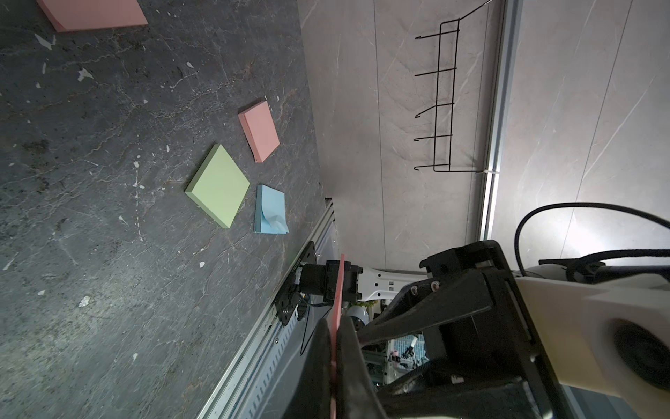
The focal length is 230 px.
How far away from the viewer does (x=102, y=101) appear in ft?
0.639

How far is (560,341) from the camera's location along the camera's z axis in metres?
0.112

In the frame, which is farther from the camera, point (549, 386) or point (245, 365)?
point (245, 365)

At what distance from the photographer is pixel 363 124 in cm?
69.4

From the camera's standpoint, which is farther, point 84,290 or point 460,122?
point 460,122

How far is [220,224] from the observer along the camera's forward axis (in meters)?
0.317

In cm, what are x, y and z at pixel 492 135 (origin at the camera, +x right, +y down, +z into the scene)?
(39.9, -15.3, 59.1)

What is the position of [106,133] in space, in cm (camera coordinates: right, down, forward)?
(-19.2, -5.3, 19.7)

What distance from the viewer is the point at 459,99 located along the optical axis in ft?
1.976

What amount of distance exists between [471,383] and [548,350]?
0.138 feet

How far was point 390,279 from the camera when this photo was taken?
0.466 meters

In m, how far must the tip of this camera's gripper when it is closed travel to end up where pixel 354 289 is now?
0.381

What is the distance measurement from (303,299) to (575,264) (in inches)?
19.71

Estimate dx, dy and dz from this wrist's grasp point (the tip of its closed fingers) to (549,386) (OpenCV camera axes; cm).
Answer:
(9.6, 2.8, 0.9)

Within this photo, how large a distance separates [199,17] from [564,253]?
98.4 centimetres

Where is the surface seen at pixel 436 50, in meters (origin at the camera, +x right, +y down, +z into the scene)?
(0.252, -0.345, 0.576)

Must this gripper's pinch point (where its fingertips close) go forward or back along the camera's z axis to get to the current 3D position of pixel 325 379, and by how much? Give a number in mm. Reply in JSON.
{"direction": "back", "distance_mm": 28}

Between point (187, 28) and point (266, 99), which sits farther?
point (266, 99)

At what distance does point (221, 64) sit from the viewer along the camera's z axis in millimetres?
325

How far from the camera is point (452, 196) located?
702mm

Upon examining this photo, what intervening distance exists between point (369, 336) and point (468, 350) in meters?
0.077

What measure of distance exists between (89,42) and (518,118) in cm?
76.7

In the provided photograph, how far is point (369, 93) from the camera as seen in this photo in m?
0.657

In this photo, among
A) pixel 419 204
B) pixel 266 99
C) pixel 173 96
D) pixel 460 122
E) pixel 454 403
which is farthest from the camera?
pixel 419 204

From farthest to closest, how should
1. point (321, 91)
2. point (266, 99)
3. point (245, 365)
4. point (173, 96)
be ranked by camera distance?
1. point (321, 91)
2. point (266, 99)
3. point (245, 365)
4. point (173, 96)

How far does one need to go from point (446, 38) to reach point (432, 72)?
0.072m

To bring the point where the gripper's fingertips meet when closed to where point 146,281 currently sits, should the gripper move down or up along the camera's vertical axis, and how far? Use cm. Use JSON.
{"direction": "down", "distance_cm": 2.4}
